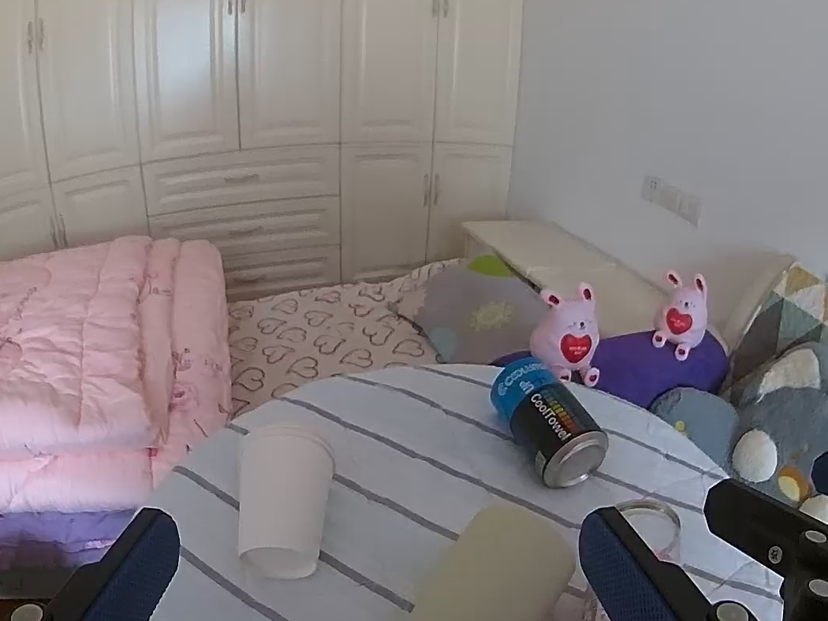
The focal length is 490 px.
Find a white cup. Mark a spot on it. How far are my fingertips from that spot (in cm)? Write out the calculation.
Where the fingertips would meet: at (375, 499), depth: about 13.1 cm
White cup: at (288, 463), depth: about 32.4 cm
Forward = object depth - fingertip depth = 32.4 - 13.1 = 19.3 cm
Right of the fingertips: about -6.0 cm
Down from the fingertips: about 2.7 cm
Total distance = sqrt(forward^2 + right^2 + down^2) = sqrt(19.3^2 + (-6.0)^2 + 2.7^2) = 20.4 cm
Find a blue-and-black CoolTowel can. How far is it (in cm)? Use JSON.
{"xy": [546, 417], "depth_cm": 38.0}
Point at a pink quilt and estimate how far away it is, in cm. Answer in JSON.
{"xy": [55, 381], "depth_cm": 75.7}
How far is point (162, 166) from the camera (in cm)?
164.0
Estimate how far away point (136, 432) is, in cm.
73.2
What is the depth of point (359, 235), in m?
2.029
